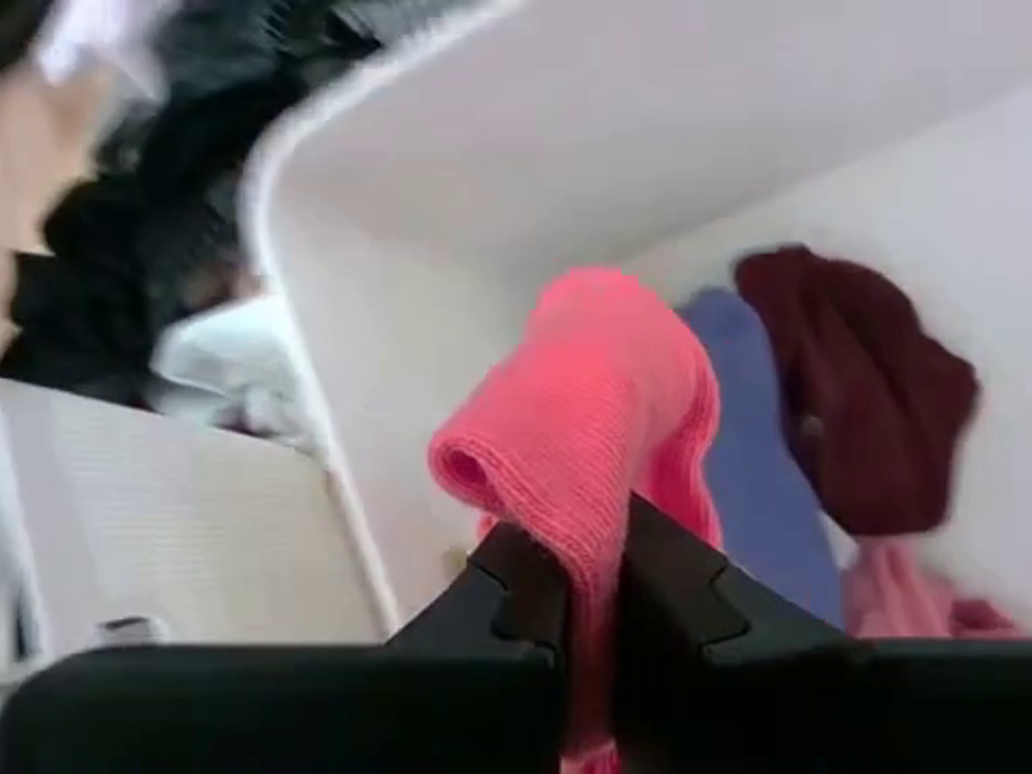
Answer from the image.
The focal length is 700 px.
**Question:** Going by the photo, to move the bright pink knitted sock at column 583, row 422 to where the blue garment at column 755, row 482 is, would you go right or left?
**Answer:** Right.

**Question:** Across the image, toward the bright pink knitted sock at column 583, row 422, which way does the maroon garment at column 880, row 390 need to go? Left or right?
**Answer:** Left.

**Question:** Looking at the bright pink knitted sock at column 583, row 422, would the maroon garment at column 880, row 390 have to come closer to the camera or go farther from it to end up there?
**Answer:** Closer.

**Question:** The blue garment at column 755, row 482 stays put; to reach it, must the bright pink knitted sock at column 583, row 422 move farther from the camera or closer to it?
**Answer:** Farther.

